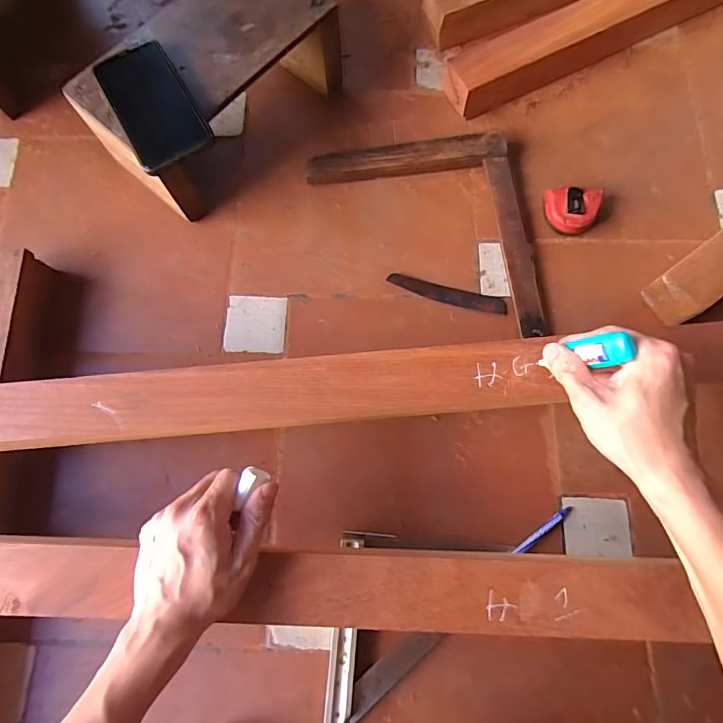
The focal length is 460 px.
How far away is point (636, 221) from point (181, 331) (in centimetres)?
57.4

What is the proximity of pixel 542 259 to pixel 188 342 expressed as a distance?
44.1 cm

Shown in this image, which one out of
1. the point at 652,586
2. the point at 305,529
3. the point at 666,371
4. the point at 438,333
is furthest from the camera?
the point at 438,333

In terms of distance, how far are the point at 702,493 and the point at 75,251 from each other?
678mm

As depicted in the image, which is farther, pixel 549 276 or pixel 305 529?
pixel 549 276

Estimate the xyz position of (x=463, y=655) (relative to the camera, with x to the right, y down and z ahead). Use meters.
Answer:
(0.099, 0.286, 0.451)

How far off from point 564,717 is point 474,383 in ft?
1.074

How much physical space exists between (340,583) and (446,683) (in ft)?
0.574

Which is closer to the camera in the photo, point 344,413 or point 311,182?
point 344,413

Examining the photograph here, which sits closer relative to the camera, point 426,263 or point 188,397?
point 188,397

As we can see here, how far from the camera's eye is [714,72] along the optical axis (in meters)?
0.633

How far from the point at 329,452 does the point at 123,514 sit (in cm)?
22.4

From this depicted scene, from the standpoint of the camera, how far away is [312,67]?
0.603 m

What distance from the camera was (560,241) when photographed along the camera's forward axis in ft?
1.894

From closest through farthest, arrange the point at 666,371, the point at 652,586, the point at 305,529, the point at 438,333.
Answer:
the point at 666,371 → the point at 652,586 → the point at 305,529 → the point at 438,333

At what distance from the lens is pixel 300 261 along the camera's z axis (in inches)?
22.56

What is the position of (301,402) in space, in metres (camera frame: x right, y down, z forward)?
(-0.055, 0.037, 0.419)

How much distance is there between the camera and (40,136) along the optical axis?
2.079ft

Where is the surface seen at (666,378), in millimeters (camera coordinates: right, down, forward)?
(205, 12, 312)

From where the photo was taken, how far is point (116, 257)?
58.6cm

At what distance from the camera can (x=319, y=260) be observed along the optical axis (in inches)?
22.53

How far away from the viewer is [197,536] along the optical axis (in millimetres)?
341

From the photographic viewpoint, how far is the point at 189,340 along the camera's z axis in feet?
1.804
